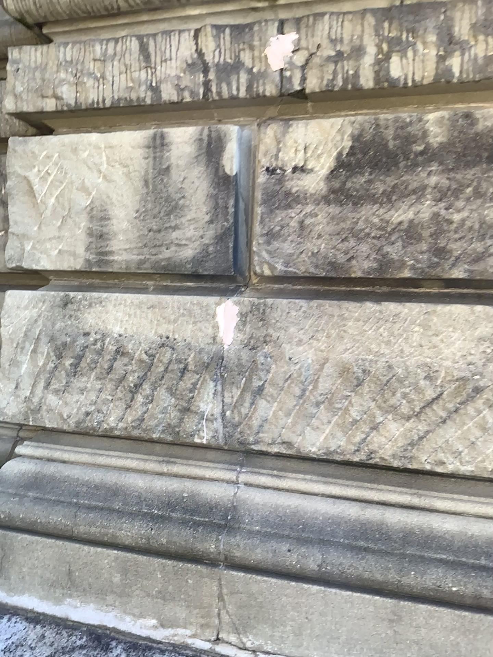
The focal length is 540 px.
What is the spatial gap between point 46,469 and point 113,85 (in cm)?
125

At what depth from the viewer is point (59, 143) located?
1771 mm

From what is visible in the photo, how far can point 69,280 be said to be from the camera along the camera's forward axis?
1885mm

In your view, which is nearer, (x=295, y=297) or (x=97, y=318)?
(x=295, y=297)

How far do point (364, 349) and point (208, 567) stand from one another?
75 centimetres

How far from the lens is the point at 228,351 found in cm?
161

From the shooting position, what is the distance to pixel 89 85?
1701 millimetres

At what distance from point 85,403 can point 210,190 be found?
30.7 inches

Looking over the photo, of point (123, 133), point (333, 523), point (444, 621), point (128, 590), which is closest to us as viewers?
point (444, 621)

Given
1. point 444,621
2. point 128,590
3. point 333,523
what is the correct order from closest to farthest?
1. point 444,621
2. point 333,523
3. point 128,590

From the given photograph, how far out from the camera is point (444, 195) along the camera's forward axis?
1428 millimetres

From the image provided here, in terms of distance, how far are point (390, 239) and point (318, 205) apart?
219 millimetres

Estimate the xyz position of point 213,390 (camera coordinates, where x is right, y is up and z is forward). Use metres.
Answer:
(-0.10, -0.20, 1.62)

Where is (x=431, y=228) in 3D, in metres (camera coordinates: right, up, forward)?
(0.49, 0.25, 1.44)

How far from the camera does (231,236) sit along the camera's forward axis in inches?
63.9

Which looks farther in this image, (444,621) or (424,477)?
(424,477)

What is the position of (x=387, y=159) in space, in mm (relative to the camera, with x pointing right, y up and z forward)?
(384, 438, 1470)

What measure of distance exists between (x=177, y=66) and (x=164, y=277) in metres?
0.63

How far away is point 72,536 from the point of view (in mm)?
1642

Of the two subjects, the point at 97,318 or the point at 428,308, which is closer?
the point at 428,308

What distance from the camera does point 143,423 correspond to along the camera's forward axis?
66.1 inches

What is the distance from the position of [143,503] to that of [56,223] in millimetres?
933

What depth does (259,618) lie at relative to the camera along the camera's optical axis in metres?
1.48
